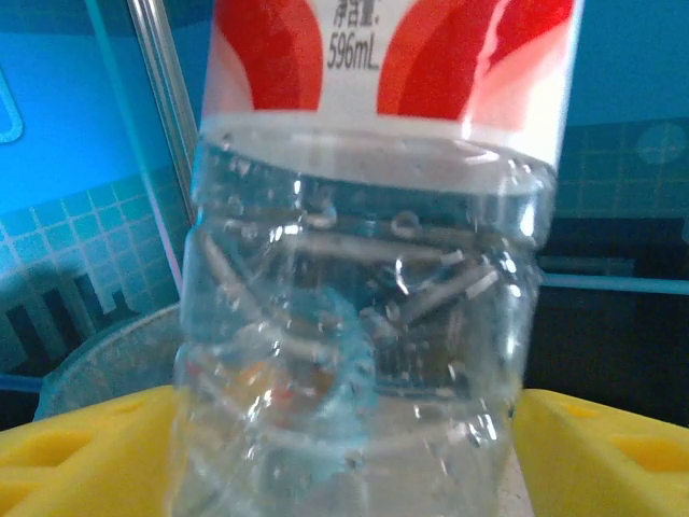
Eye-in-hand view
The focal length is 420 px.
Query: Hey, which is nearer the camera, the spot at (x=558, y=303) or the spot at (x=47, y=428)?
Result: spot at (x=47, y=428)
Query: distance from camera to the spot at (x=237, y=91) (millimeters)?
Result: 63
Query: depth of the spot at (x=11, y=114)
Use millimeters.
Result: 483
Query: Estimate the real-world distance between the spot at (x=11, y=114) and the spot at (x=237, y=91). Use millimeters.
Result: 579
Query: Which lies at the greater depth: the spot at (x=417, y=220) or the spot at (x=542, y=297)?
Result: spot at (x=542, y=297)
